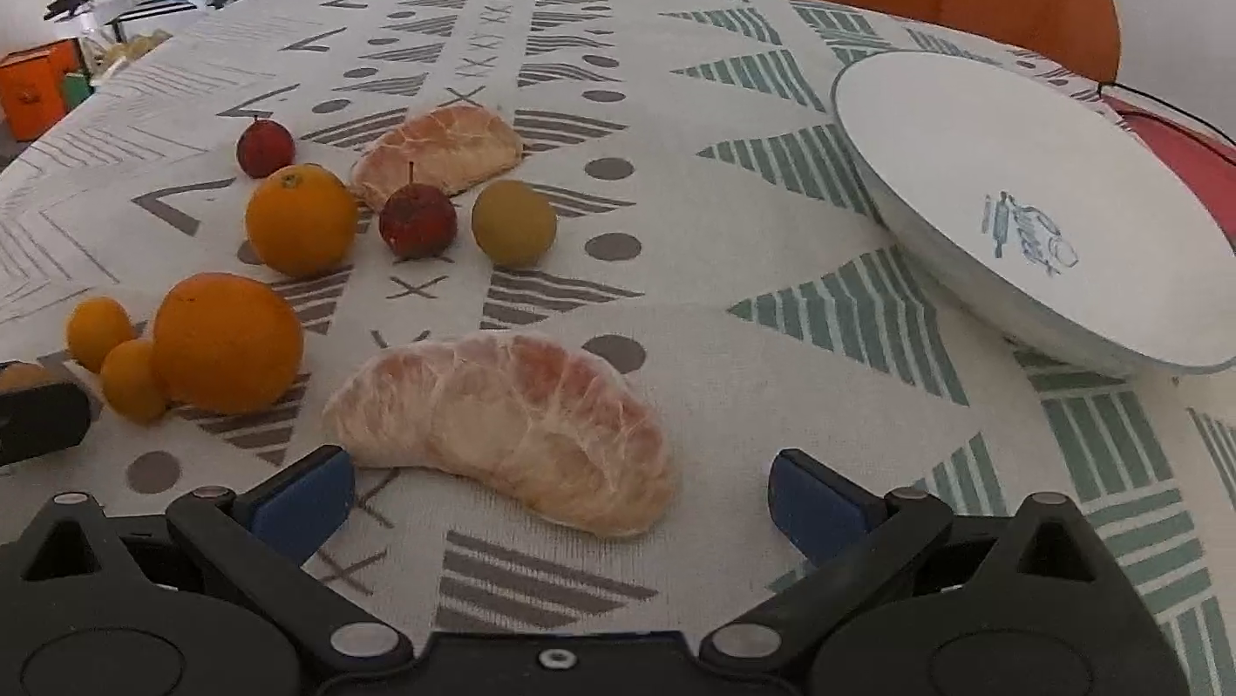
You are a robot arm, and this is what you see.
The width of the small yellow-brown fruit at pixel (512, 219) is 1.1 inches.
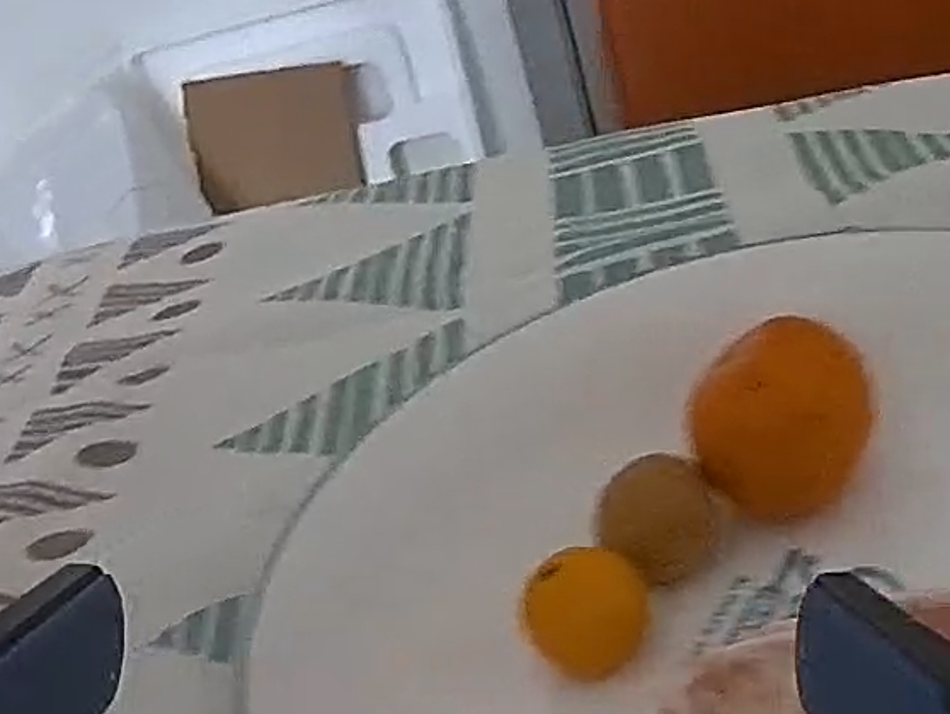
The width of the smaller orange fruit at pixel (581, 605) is 1.0 inches.
